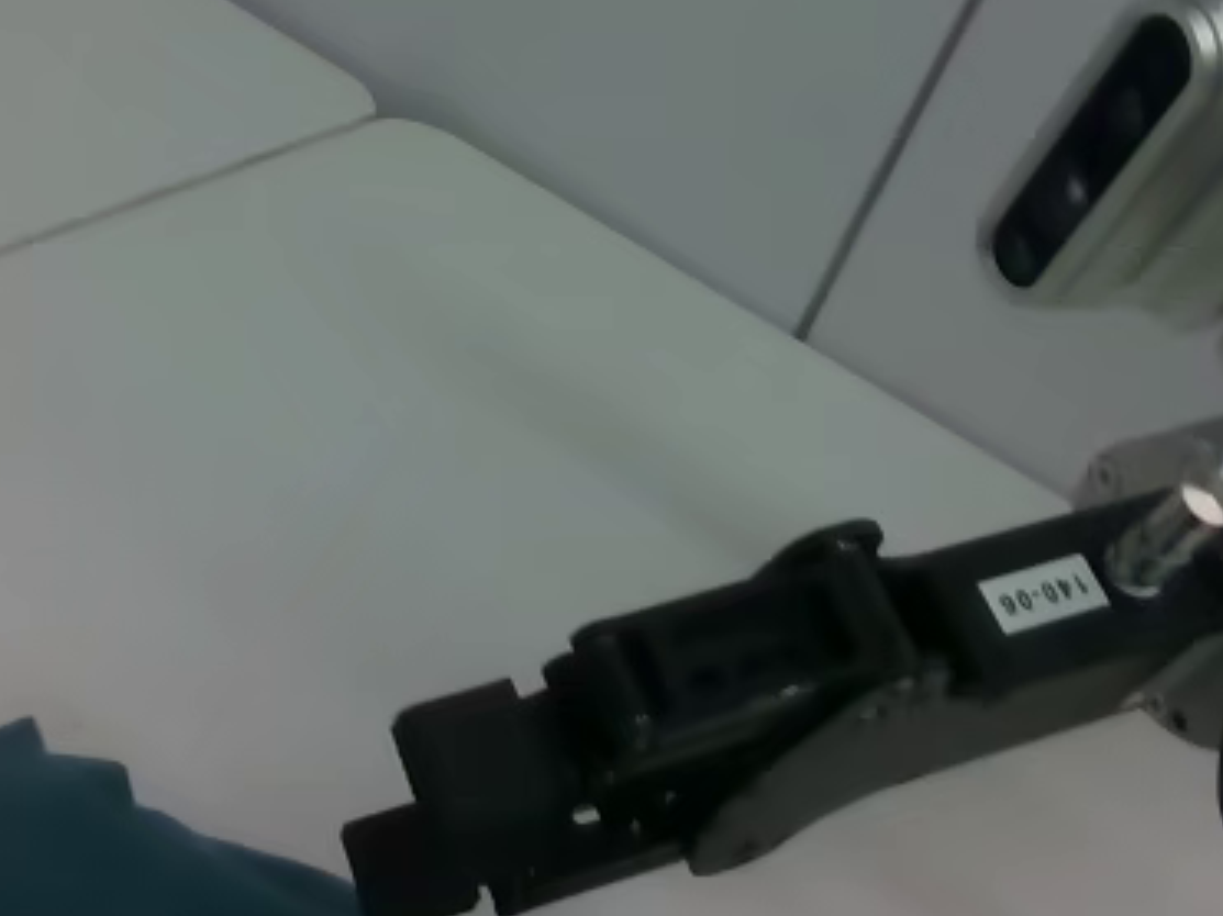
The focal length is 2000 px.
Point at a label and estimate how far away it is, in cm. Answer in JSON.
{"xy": [1059, 588], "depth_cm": 37.0}
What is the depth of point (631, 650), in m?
0.35
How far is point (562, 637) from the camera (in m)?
0.55
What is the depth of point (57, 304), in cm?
60.2
